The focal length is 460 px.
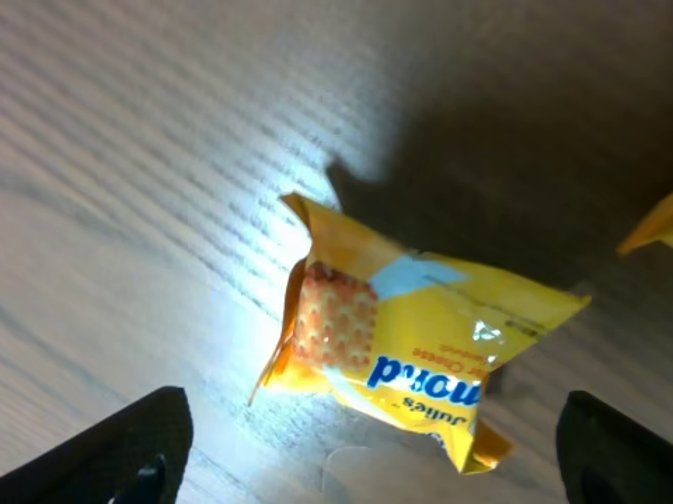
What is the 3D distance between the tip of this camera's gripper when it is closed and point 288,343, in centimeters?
2.7

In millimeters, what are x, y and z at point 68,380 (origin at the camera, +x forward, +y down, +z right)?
(181, 49, -102)

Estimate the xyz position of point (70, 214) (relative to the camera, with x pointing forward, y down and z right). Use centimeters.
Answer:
(15.2, -1.2, -8.5)

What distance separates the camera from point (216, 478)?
179 millimetres

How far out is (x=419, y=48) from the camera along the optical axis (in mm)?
106

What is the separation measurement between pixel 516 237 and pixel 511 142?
2.5cm

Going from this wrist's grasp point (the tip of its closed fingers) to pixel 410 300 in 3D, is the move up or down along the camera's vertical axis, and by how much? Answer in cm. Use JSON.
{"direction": "up", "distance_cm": 2.3}

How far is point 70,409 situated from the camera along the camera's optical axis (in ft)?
0.613

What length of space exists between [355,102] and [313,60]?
15 millimetres

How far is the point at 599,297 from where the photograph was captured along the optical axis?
11.4 centimetres

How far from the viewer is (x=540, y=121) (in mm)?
104

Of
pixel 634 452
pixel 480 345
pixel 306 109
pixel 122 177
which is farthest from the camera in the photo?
pixel 122 177

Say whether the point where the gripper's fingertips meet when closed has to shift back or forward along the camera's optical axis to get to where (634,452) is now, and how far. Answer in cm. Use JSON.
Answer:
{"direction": "back", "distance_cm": 2.9}

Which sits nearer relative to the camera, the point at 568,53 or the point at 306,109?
the point at 568,53

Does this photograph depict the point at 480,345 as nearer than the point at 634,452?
No

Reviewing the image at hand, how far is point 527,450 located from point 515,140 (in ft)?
0.311

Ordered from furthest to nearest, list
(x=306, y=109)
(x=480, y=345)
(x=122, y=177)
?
(x=122, y=177), (x=306, y=109), (x=480, y=345)

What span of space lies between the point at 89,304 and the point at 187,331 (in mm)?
37

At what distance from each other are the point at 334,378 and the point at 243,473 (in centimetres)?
9.3

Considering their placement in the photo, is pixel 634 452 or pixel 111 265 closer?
pixel 634 452

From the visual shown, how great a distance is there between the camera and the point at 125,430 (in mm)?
77

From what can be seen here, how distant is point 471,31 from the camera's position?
0.102m

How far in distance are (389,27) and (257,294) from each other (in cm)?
8.4

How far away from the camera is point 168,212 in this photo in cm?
14.1

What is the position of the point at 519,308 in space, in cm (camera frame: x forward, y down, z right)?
(9.5, 1.2, 3.9)

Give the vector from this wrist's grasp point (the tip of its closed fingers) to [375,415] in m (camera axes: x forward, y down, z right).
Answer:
(0.015, 0.006, 0.003)

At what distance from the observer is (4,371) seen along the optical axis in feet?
0.619
